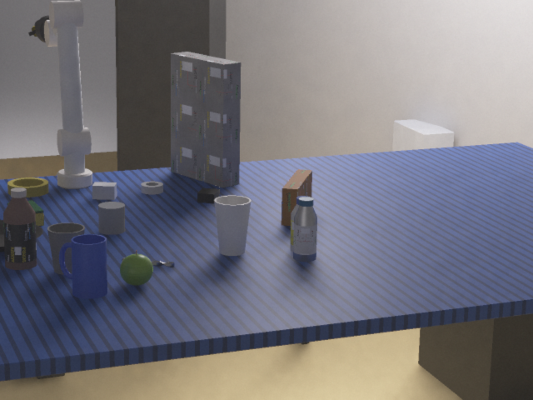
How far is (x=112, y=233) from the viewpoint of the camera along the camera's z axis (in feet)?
9.119

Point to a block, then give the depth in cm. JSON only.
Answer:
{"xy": [104, 191], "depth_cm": 305.0}

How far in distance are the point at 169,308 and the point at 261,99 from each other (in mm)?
4836

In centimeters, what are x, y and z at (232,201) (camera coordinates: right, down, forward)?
(-7.1, 0.3, 268.2)

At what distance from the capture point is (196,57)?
3.199 metres

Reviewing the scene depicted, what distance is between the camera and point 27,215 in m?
2.517

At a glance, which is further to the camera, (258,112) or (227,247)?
(258,112)

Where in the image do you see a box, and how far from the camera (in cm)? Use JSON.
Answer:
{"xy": [205, 118], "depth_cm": 318.5}

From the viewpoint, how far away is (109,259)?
2.613 metres

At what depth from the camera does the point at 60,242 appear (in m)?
2.490

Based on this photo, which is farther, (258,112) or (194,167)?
(258,112)

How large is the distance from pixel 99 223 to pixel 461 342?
5.830 ft

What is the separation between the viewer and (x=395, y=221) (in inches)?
115.02

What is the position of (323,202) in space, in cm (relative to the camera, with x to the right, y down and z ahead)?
(13.8, 0.5, 307.0)

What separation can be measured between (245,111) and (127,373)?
3106 mm

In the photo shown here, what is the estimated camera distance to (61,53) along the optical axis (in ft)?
10.200

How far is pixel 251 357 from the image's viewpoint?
14.878 ft

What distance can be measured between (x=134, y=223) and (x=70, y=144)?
0.364 meters

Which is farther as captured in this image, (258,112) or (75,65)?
(258,112)
